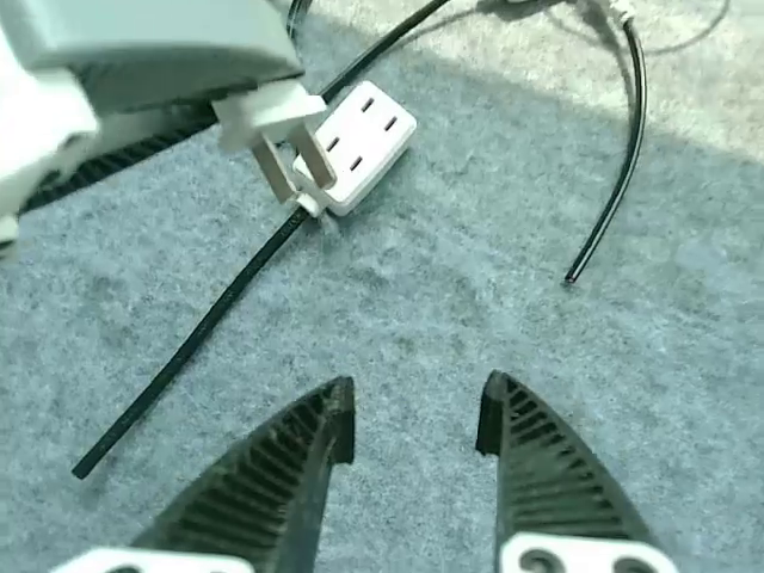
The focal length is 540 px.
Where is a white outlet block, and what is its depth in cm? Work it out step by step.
Location: (359, 136)
Edges: (324, 122), (383, 173)
Apparent size = √((383 - 324)² + (173 - 122)²) = 78 px
True size ≈ 3.0 cm
Distance = focal length · true size / apparent size = 540 · 3.0 / 78 = 20.8 cm
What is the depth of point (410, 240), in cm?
21.6
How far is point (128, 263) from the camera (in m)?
0.215
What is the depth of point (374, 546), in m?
0.188
